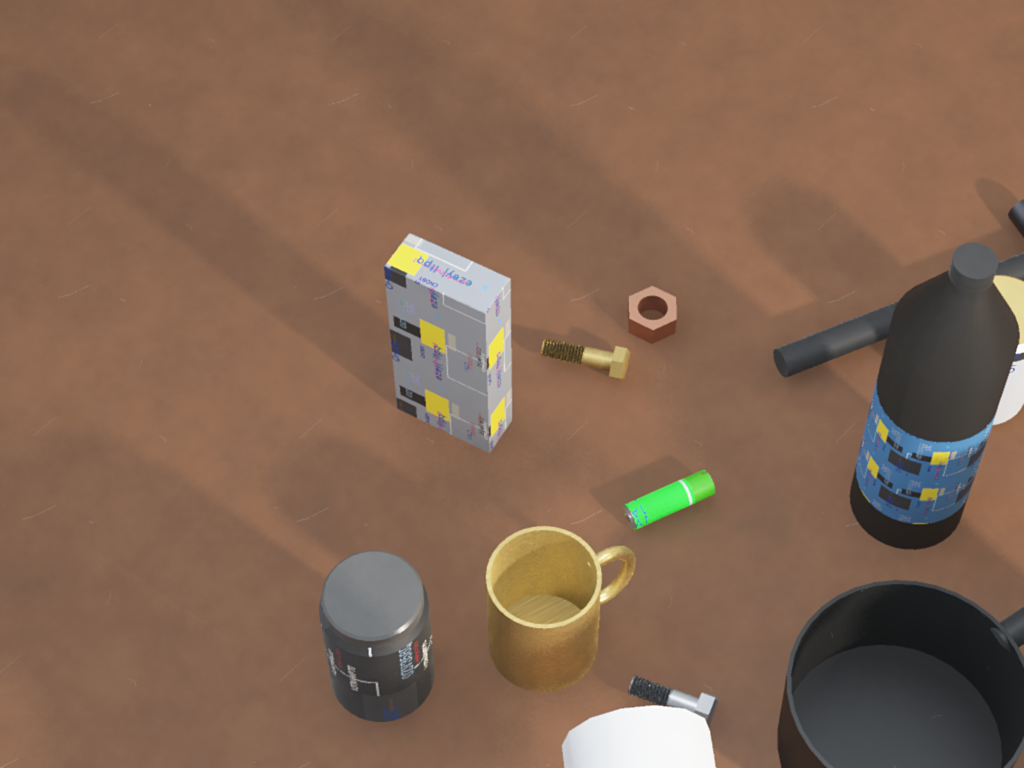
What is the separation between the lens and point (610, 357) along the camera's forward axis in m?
1.72

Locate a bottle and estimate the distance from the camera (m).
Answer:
(934, 403), 1.477 m

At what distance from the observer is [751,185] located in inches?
72.57

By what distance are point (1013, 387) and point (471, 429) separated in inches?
16.64

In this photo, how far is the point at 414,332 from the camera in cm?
160.9

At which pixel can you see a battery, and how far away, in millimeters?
[669,499], 1647 millimeters

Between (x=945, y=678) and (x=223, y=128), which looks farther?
(x=223, y=128)

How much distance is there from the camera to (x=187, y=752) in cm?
155.5

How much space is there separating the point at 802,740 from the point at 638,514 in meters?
0.25

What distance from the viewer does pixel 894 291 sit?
5.839ft

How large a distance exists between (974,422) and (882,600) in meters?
0.15

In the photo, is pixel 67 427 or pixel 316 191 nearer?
pixel 67 427

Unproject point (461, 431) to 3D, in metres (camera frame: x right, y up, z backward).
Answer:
(-0.040, -0.038, -1.690)

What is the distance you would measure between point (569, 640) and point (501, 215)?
45.2cm

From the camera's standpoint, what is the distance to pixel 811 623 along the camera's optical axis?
59.25 inches

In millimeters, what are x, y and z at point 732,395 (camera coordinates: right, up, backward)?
(178, -9, -1724)

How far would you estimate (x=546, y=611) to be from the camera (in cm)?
161.2

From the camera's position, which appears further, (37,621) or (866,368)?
(866,368)

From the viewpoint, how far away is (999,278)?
1650mm
